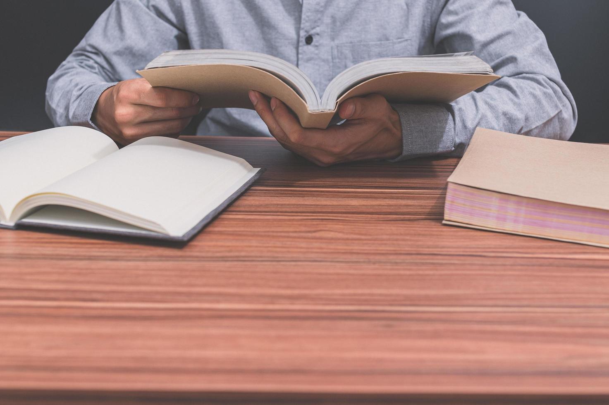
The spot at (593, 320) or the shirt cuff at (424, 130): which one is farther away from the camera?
the shirt cuff at (424, 130)
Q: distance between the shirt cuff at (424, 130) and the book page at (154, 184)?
approximately 0.375m
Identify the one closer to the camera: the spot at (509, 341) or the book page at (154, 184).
the spot at (509, 341)
